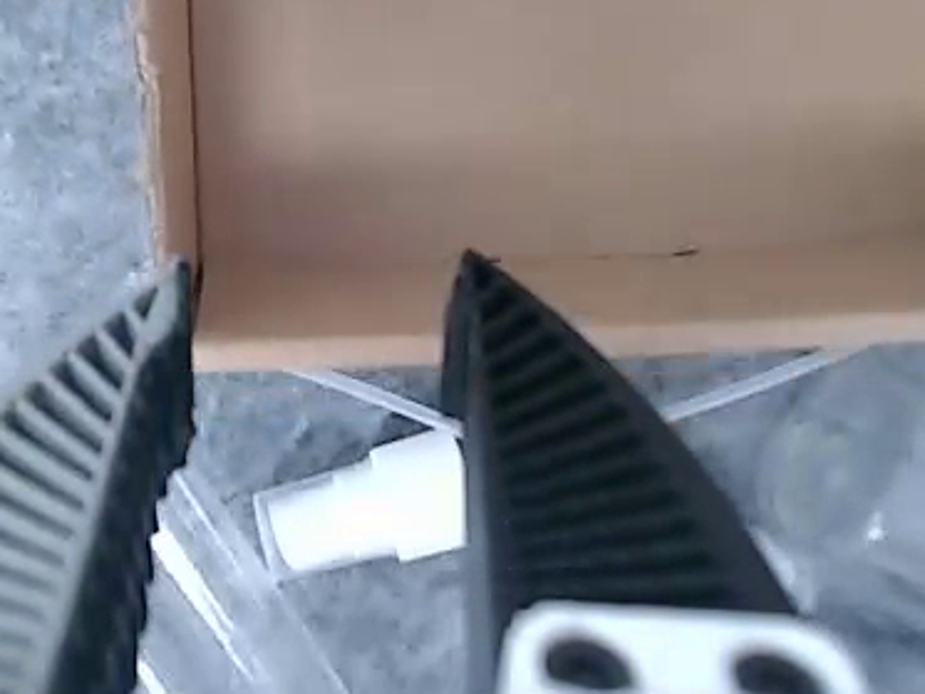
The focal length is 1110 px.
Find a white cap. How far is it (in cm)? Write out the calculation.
Position in the image: (393, 506)
Endpoints: (352, 466), (376, 557)
Size in pixels = sqrt((376 - 352)^2 + (557 - 466)^2) = 94 px
Real size ≈ 1.9 cm
Depth = focal length * real size / size in pixels = 1110 * 1.9 / 94 = 22.4 cm
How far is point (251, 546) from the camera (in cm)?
22.0
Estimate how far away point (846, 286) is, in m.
0.187
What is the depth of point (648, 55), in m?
0.204
